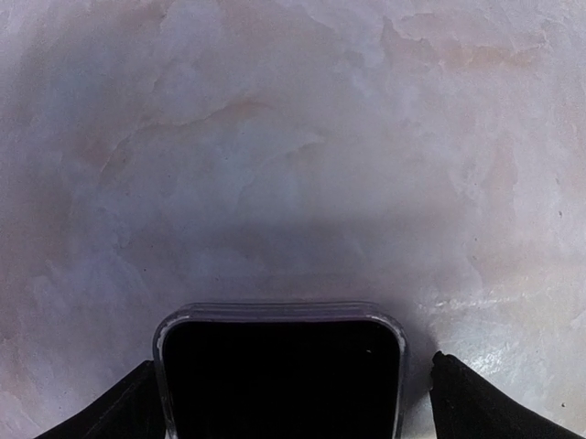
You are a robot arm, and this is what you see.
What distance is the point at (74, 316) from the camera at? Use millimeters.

97 millimeters

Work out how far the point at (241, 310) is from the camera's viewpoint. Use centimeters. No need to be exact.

9 centimeters

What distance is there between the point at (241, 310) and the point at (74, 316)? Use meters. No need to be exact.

0.07 meters

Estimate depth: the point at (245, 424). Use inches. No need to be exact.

3 inches

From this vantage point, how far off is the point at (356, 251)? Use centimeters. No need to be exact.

10 centimeters

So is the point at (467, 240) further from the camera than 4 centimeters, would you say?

yes

